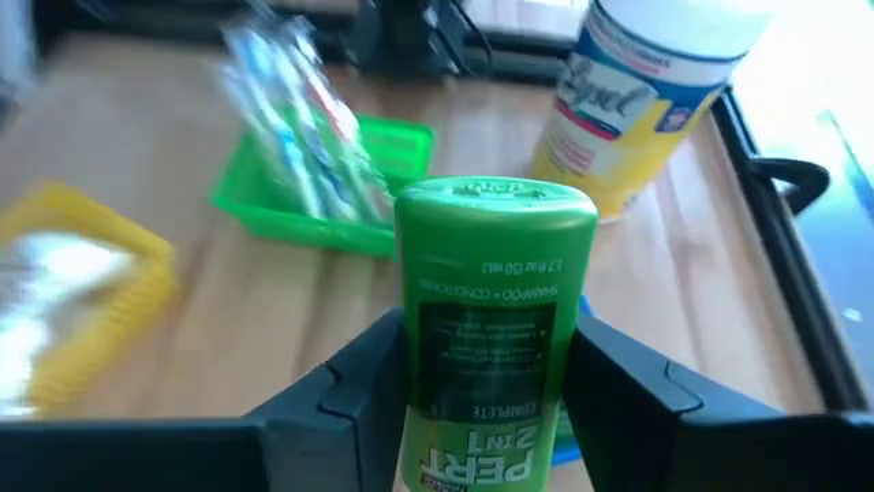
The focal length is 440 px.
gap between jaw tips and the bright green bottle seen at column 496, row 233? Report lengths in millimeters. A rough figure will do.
~39 millimeters
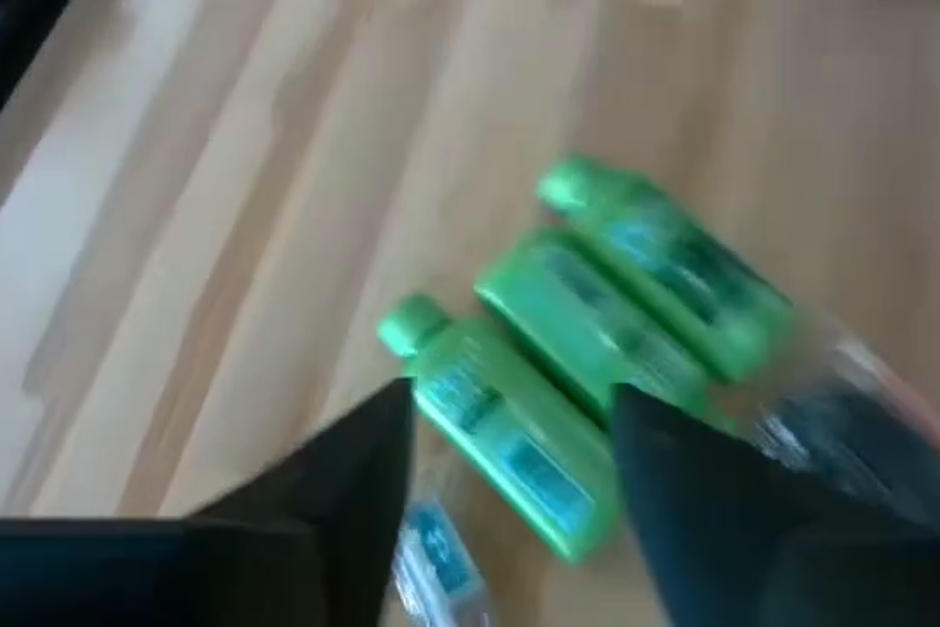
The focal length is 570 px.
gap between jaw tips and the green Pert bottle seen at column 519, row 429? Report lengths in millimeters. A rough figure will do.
~66 millimeters
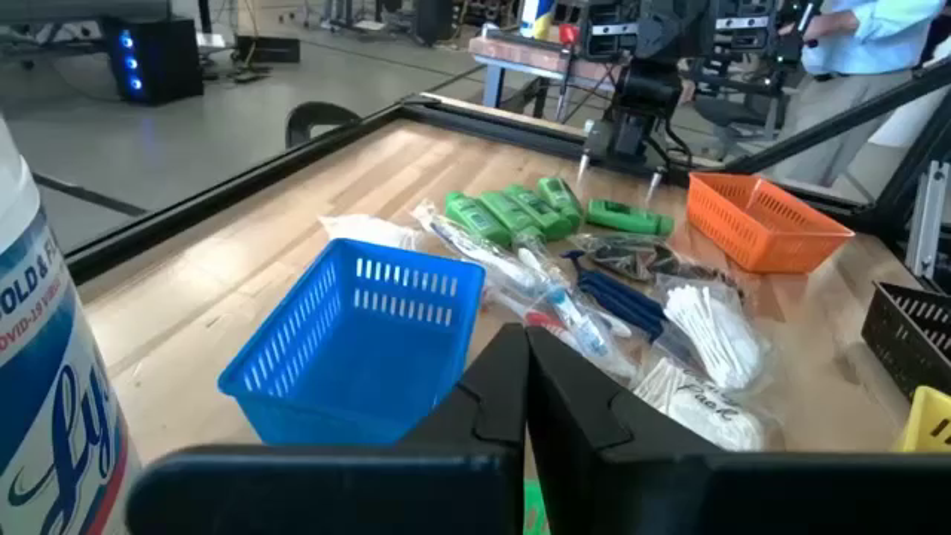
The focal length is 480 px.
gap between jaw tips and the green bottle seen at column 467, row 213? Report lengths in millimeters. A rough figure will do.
~381 millimeters
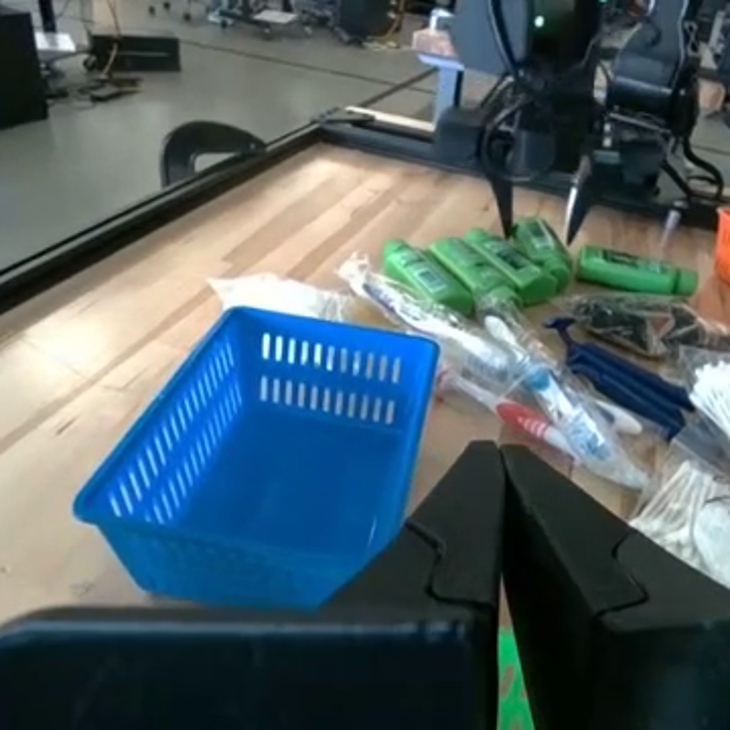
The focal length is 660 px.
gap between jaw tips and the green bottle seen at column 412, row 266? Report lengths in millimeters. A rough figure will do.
~380 millimeters
